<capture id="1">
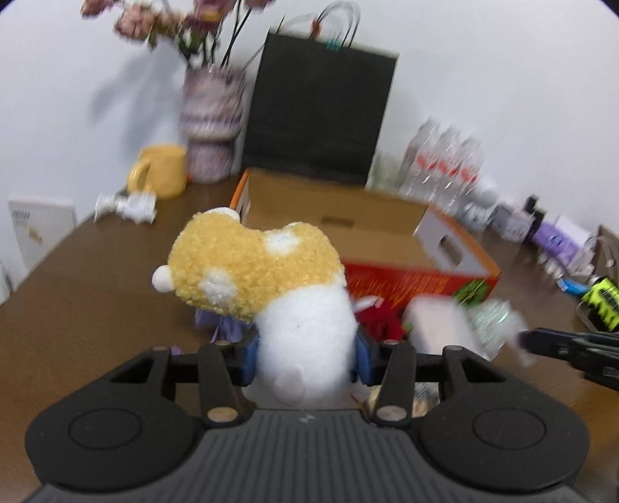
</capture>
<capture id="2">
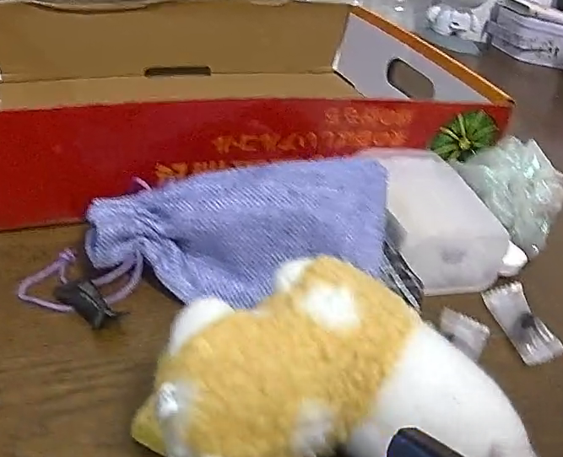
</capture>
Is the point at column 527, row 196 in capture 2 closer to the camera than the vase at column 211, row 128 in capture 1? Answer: yes
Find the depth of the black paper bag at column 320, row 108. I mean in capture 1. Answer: approx. 19.5 inches
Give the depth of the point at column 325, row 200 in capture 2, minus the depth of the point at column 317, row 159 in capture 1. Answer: -10.4 inches
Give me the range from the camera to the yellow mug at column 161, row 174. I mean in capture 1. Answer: approx. 17.6 inches
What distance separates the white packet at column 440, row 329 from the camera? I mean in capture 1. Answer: approx. 10.3 inches
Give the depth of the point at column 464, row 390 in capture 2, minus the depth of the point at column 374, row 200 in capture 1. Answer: -11.0 inches
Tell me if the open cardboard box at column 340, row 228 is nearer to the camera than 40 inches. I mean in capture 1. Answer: yes
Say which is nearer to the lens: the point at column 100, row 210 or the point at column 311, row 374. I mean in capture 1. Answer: the point at column 311, row 374
